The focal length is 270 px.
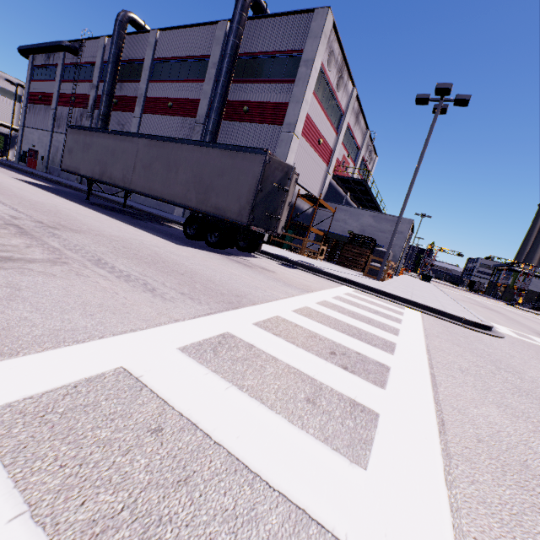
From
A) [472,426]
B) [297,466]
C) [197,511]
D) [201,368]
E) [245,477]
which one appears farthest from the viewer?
[472,426]

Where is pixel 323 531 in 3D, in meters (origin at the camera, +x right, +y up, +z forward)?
(0.27, -1.32, 1.36)

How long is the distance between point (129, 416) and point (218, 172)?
10.2 metres

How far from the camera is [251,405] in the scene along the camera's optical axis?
215cm

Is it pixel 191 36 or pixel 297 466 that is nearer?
pixel 297 466

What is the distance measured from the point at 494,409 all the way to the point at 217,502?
12.3 feet

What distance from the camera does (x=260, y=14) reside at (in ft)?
61.1

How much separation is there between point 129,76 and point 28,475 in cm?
3374

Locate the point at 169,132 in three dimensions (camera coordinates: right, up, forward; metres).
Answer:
(-8.65, 11.83, 23.16)

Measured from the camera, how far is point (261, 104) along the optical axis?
62.0 ft

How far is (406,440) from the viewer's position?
2.29 m

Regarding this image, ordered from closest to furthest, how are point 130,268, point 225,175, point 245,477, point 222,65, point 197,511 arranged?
point 197,511, point 245,477, point 130,268, point 225,175, point 222,65

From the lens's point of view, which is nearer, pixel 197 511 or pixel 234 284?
pixel 197 511

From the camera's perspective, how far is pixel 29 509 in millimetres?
1118

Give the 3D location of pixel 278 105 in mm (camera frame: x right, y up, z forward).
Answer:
(598, 11083, 18234)

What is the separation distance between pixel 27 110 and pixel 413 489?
52.2 meters

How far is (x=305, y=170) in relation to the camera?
68.8 feet

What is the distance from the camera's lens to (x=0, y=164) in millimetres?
27266

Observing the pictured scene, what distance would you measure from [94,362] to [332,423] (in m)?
1.97

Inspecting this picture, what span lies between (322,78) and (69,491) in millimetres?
23466

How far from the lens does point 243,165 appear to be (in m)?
10.0

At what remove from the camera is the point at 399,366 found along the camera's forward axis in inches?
154

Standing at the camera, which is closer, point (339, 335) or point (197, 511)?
point (197, 511)
